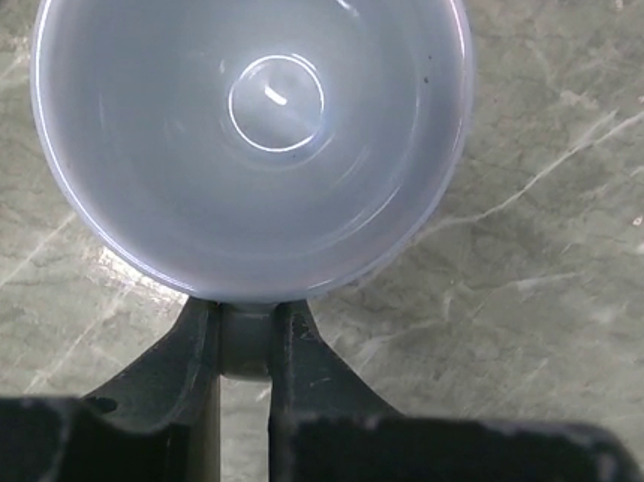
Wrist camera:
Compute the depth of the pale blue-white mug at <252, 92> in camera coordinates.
The depth is 5.8 inches.
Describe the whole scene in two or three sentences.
A pale, bluish-white round container with a glossy interior is seen from above, with its upper edge cut off by the frame. Dark gripper fingers reach in from the bottom, on either side of a small part that sticks out below the rim. The background is a grey-green, marble-patterned surface with pale veins.
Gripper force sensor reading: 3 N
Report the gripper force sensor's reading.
The gripper force sensor reads 3 N.
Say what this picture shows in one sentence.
The picture shows a close view from above of a pale, empty-looking cup-like container at the tips of a dark two-fingered gripper, over a marble-patterned surface.
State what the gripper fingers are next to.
The gripper fingers are next to the lower edge of a pale, round container, on either side of the part sticking out from it.
